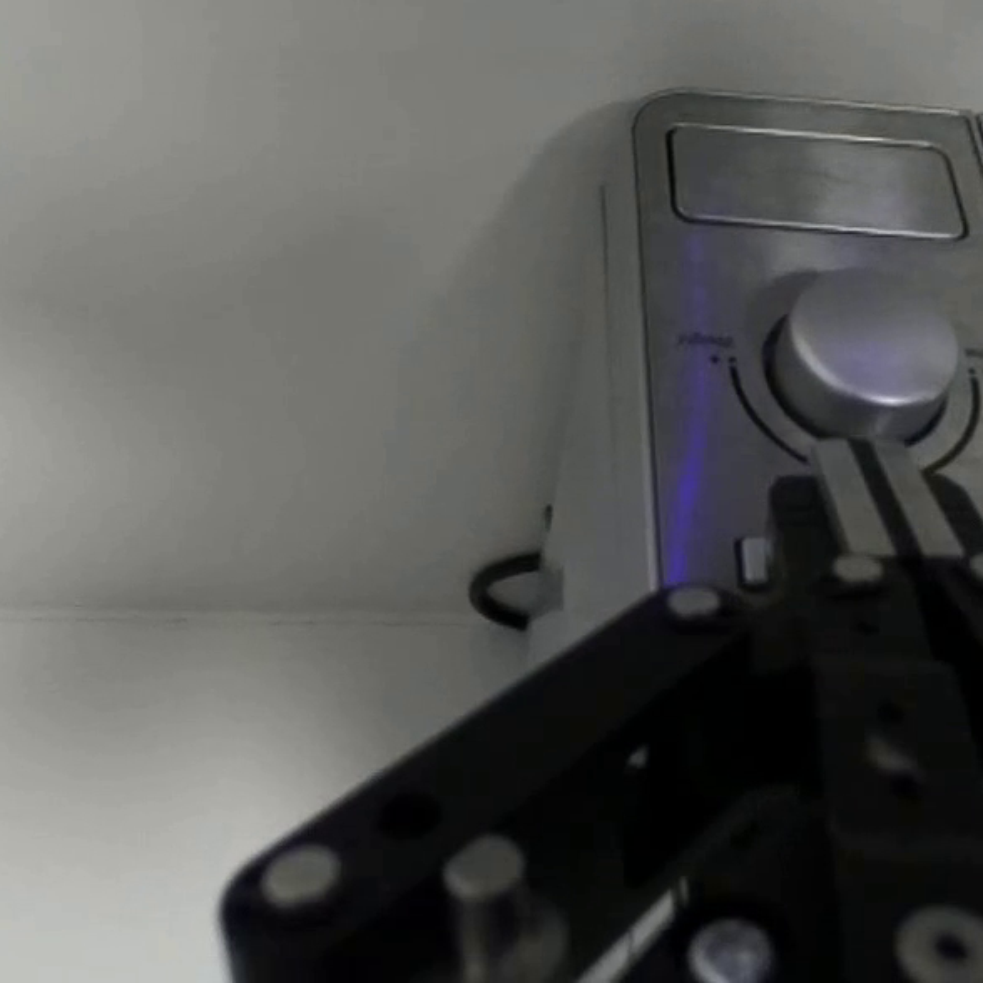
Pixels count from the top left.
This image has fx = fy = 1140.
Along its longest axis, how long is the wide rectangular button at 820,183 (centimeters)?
Around 5.8 cm long.
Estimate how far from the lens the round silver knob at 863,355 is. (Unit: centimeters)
The round silver knob at 863,355 sits about 19.1 cm away.
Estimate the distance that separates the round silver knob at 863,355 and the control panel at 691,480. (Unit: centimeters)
They're about 3.6 cm apart.
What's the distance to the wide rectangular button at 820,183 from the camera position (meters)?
It's 0.231 m away.
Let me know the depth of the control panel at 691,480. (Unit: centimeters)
18.5 cm, roughly.
